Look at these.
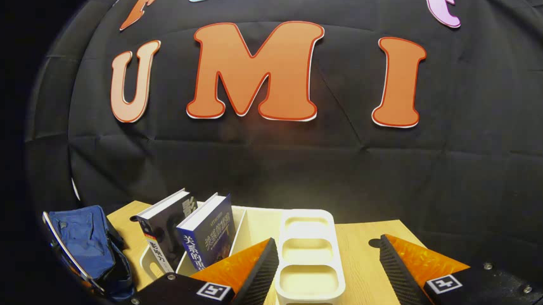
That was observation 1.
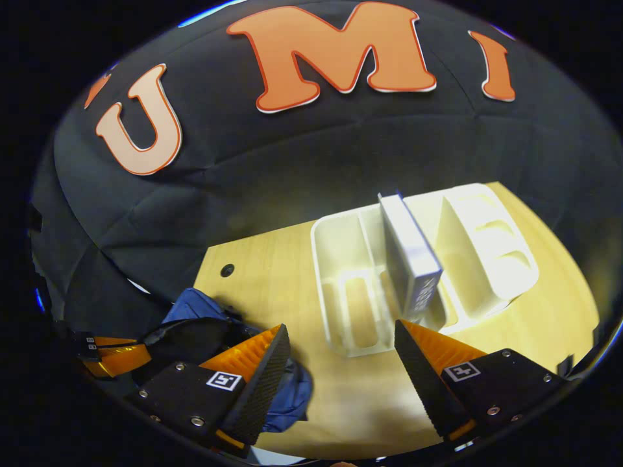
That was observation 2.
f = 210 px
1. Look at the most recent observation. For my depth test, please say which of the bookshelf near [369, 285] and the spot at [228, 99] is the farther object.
bookshelf near [369, 285]
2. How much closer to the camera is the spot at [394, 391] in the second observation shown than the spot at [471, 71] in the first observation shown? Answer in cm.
18.5
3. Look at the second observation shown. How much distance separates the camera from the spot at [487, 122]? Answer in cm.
31.3
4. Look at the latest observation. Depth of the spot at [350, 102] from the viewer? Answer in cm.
32.0
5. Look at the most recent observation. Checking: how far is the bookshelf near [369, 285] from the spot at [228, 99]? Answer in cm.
52.2
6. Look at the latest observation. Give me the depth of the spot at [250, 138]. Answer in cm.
38.0
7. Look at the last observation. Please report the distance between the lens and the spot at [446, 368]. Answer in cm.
6.0
